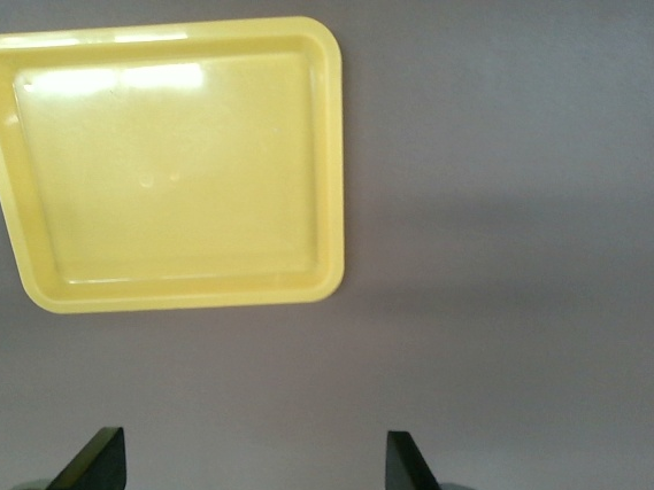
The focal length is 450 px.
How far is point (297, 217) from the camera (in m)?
0.463
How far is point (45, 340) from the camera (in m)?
0.512
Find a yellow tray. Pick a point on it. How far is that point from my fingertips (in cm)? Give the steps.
Where the fingertips would meet: at (259, 438), depth ≈ 16.4 cm
Yellow tray: at (164, 155), depth ≈ 44.3 cm
Ahead = object depth - fingertip depth = 44.3 - 16.4 = 27.9 cm
Right of the fingertips ≈ -11.3 cm
Down from the fingertips ≈ -18.1 cm
Straight-line distance = √(ahead² + right² + down²) = √(27.9² + (-11.3)² + (-18.1)²) = 35.1 cm
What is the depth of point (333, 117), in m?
0.408
